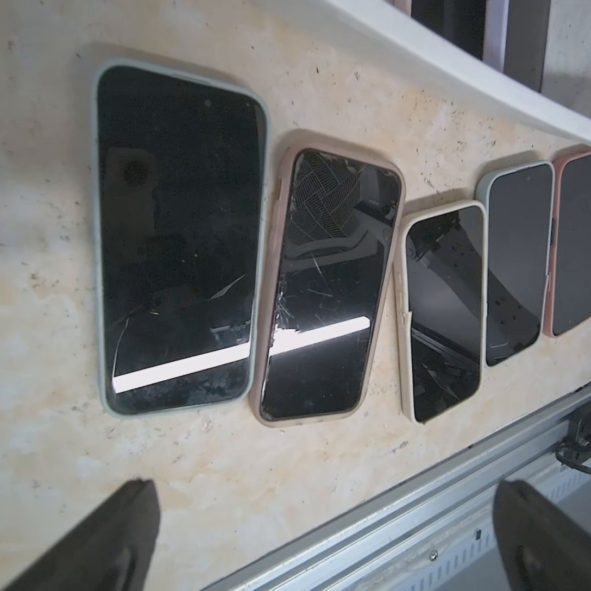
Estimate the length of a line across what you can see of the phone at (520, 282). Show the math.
Actual span ≈ 14.6 cm
Opposite edges: (514, 167), (524, 348)
Span in pixels = √((524 - 514)² + (348 - 167)²) = 181 px
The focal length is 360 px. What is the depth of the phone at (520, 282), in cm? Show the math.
Depth = focal length × actual span / span in pixels = 360 × 14.6 / 181 = 29.0 cm
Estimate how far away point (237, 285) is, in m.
0.190
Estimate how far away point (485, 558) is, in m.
0.376
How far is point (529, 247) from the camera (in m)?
0.289
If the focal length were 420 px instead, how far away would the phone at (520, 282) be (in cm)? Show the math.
Depth = focal length × actual span / span in pixels = 420 × 14.6 / 181 = 33.9 cm
